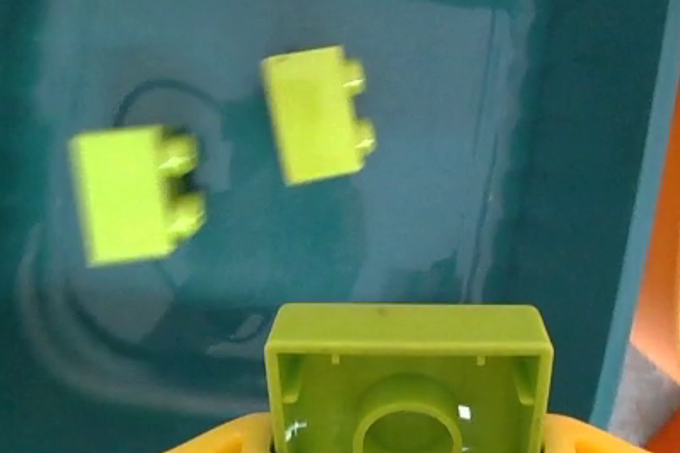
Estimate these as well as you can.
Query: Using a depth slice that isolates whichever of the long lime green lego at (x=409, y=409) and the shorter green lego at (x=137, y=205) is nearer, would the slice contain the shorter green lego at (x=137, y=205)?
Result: no
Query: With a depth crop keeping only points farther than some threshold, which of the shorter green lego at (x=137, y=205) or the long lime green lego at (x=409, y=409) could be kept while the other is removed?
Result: the shorter green lego
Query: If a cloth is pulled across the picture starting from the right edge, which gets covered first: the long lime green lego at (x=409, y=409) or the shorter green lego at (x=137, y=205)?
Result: the long lime green lego
